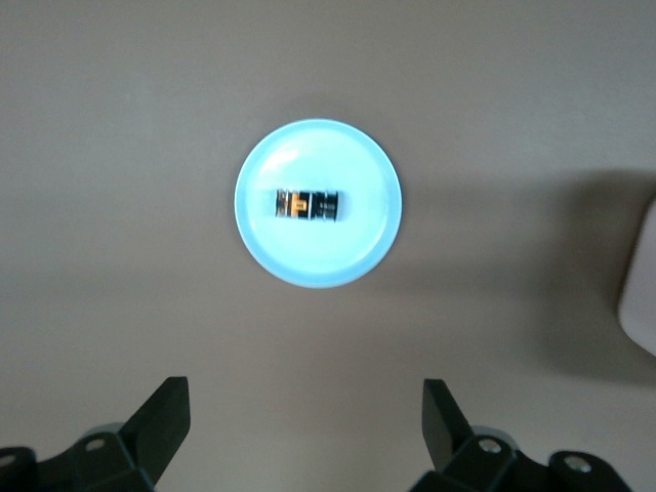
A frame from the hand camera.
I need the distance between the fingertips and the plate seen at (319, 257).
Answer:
31 cm.
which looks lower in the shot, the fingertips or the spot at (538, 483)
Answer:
The spot at (538, 483).
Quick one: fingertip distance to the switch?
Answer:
28 cm.
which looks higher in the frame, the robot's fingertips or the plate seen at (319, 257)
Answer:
The plate seen at (319, 257).
